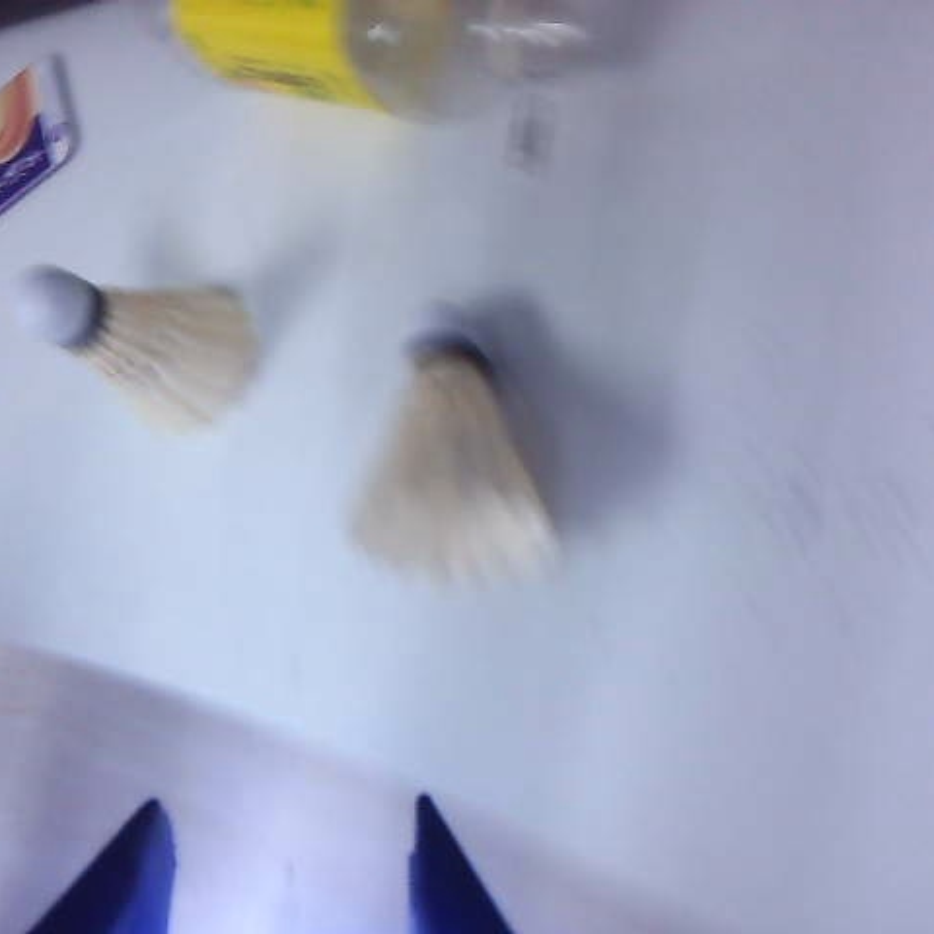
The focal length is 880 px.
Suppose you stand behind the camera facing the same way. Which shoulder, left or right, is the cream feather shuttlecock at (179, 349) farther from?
right
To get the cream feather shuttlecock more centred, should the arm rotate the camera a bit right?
no
